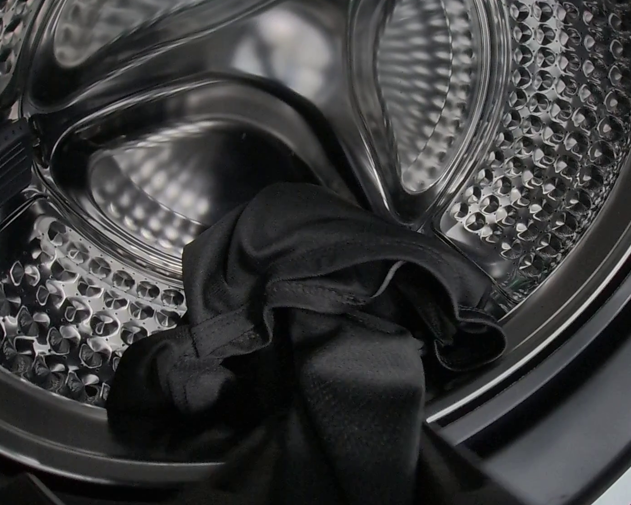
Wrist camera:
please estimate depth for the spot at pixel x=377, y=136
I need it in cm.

21.8 cm

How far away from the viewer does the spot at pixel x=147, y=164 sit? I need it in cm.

19.5 cm

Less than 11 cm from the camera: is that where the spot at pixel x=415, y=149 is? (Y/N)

N

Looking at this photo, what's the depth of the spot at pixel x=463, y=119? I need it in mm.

234 mm

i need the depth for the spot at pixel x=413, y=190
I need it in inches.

11.1 in

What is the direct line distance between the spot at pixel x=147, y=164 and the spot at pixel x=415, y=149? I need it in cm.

28.0 cm

